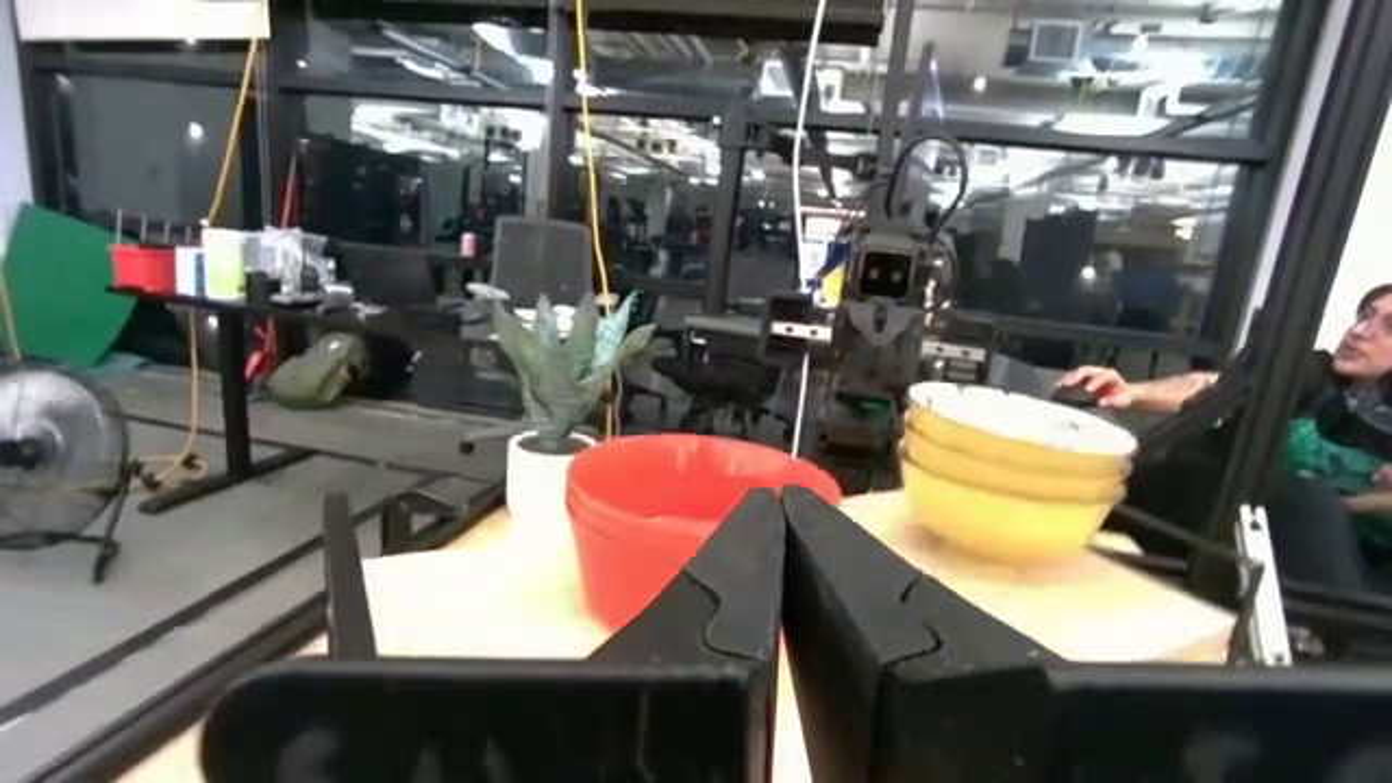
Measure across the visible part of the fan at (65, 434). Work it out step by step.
Actual size ≈ 55.6 cm
Endpoints: (65, 373), (65, 542)
Apparent size = 542 - 373 = 169 px
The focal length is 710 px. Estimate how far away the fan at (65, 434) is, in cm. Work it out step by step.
Distance = focal length × actual size / apparent size = 710 × 55.6 / 169 = 233.6 cm
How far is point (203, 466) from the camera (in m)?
3.13
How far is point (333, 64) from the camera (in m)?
4.27
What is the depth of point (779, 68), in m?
3.86
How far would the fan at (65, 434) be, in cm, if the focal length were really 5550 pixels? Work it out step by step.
Distance = focal length × actual size / apparent size = 5550 × 55.6 / 169 = 1825.9 cm
